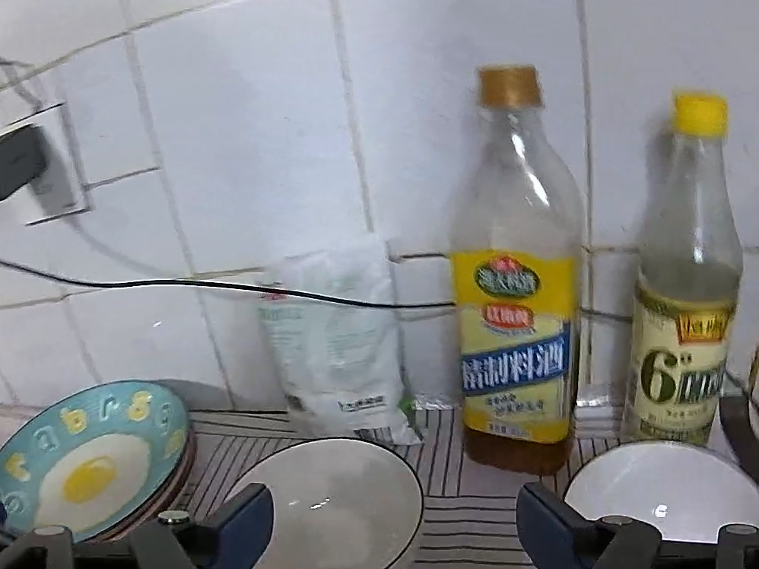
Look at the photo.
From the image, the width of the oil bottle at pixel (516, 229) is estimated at 75 millimetres.
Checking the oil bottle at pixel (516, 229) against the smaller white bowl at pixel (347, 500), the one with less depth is the oil bottle.
